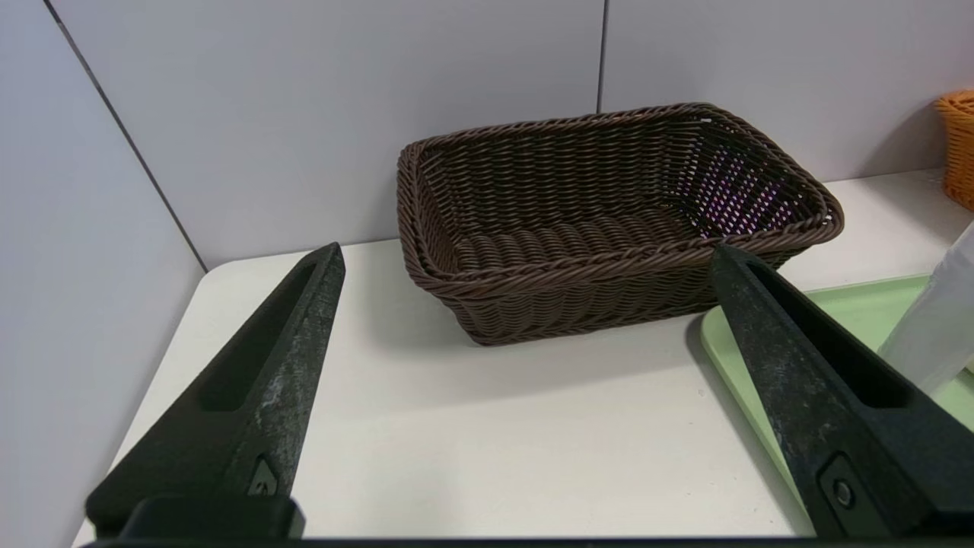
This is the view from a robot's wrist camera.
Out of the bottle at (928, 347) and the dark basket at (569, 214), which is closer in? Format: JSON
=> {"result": "bottle"}
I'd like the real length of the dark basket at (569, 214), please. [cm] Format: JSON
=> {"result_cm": 29.4}
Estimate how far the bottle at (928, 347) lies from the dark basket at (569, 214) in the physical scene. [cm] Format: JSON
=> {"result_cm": 28.2}
